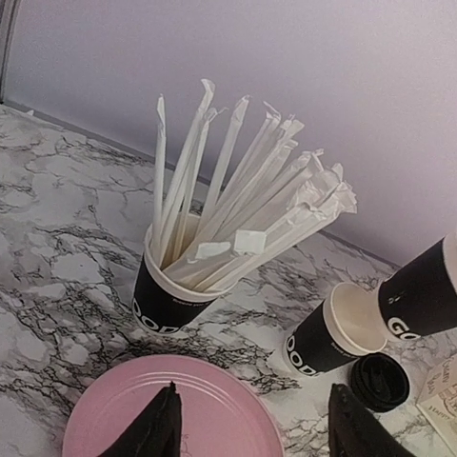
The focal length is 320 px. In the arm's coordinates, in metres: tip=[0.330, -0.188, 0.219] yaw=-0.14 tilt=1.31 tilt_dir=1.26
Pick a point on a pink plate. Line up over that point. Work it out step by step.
Pink plate: pixel (228, 423)
Going straight down, the gripper lands at: (125, 455)
Error right in the image ≈ 0.093 m
Error up in the image ≈ 0.047 m
Image right, in the arm's axes = (cos(yaw), sin(yaw)) = (cos(-0.14), sin(-0.14)) = (0.990, -0.140)
Image up, in the arm's axes = (-sin(yaw), cos(yaw)) = (0.140, 0.990)
Move = error right * image right + error up * image up = 0.093 * (0.990, -0.140) + 0.047 * (0.140, 0.990) = (0.099, 0.034) m
Target = tip + move = (0.330, -0.188) + (0.099, 0.034) = (0.429, -0.154) m
Length of the move = sqrt(0.099^2 + 0.034^2) = 0.105 m
Lined up before moving (within 0.02 m)? 0.105 >= 0.02, so no
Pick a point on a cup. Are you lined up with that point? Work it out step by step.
Cup: pixel (333, 337)
Going straight down, the gripper lands at: (125, 455)
Error right in the image ≈ 0.164 m
Error up in the image ≈ 0.123 m
Image right, in the arm's axes = (cos(yaw), sin(yaw)) = (cos(-0.14), sin(-0.14)) = (0.990, -0.140)
Image up, in the arm's axes = (-sin(yaw), cos(yaw)) = (0.140, 0.990)
Move = error right * image right + error up * image up = 0.164 * (0.990, -0.140) + 0.123 * (0.140, 0.990) = (0.180, 0.099) m
Target = tip + move = (0.330, -0.188) + (0.180, 0.099) = (0.510, -0.089) m
Length of the move = sqrt(0.180^2 + 0.099^2) = 0.205 m
Lined up (within 0.02 m)? 0.205 >= 0.02, so no
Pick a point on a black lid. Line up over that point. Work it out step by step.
Black lid: pixel (380, 385)
Going straight down, the gripper lands at: (125, 455)
Error right in the image ≈ 0.321 m
Error up in the image ≈ 0.116 m
Image right, in the arm's axes = (cos(yaw), sin(yaw)) = (cos(-0.14), sin(-0.14)) = (0.990, -0.140)
Image up, in the arm's axes = (-sin(yaw), cos(yaw)) = (0.140, 0.990)
Move = error right * image right + error up * image up = 0.321 * (0.990, -0.140) + 0.116 * (0.140, 0.990) = (0.334, 0.070) m
Target = tip + move = (0.330, -0.188) + (0.334, 0.070) = (0.664, -0.118) m
Length of the move = sqrt(0.334^2 + 0.070^2) = 0.341 m
Lined up before moving (within 0.02 m)? 0.341 >= 0.02, so no
